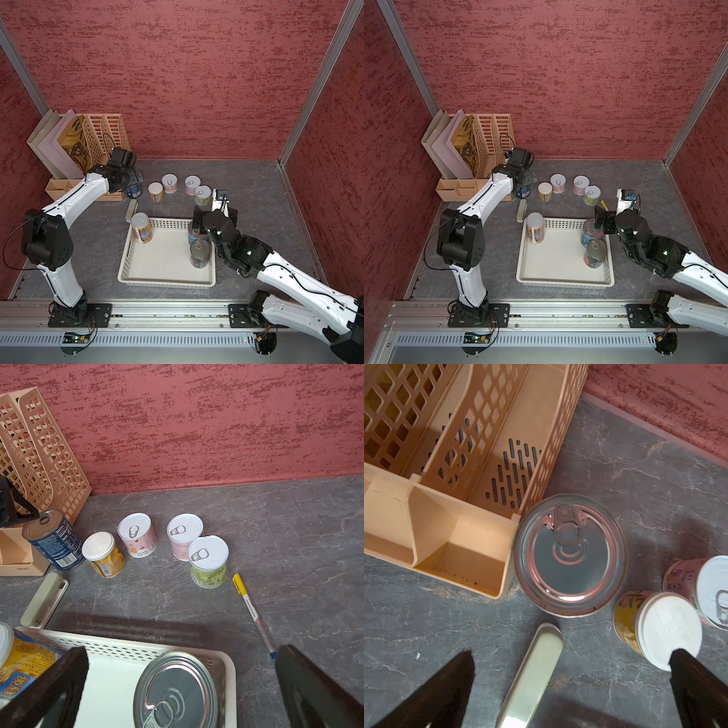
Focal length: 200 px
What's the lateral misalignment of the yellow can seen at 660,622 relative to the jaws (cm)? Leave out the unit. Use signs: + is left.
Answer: -8.3
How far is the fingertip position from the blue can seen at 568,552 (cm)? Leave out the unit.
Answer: 7.3
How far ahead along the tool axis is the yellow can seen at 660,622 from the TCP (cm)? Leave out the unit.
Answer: 7.7
